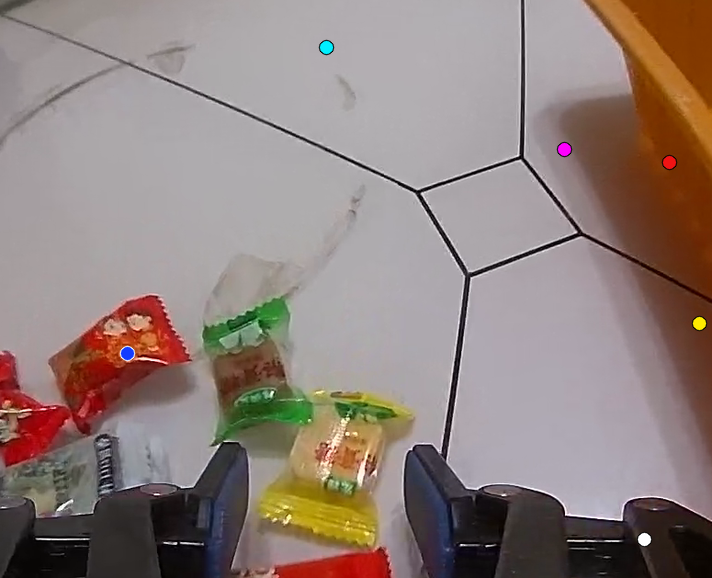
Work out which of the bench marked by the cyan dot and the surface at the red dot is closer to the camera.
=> surface at the red dot
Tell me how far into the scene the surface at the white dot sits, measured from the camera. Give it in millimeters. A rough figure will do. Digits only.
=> 79
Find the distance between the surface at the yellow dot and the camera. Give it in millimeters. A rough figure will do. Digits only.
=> 203
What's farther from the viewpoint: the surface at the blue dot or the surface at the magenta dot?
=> surface at the magenta dot
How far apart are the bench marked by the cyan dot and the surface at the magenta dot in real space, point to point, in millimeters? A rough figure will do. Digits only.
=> 137
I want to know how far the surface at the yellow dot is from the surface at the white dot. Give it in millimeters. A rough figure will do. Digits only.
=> 146
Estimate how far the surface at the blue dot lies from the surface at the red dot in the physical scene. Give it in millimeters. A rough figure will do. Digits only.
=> 198
